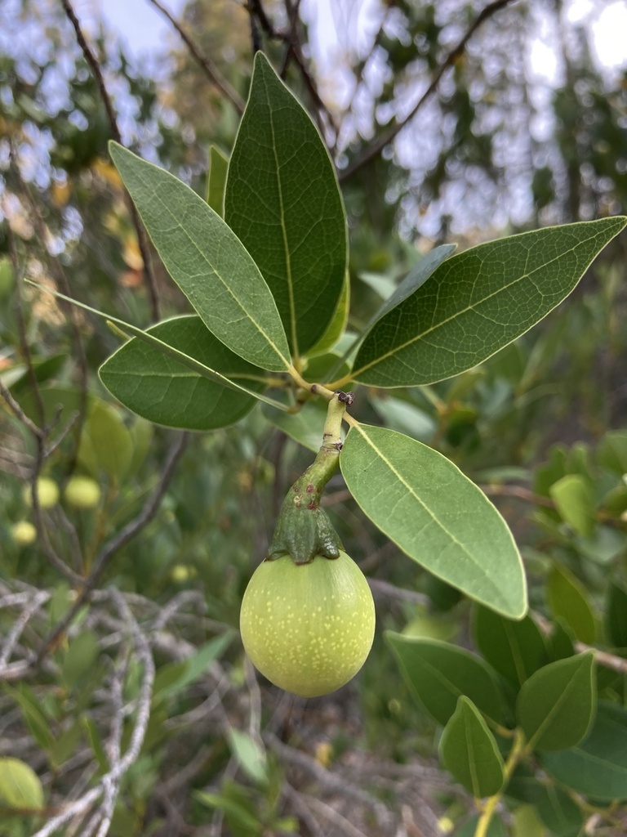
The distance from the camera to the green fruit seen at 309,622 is 13.2 centimeters.
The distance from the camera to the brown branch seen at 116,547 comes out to 24.0 centimeters.
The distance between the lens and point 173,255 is 13.2 centimeters.
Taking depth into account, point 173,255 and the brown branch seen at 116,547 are 13.4 centimeters apart.
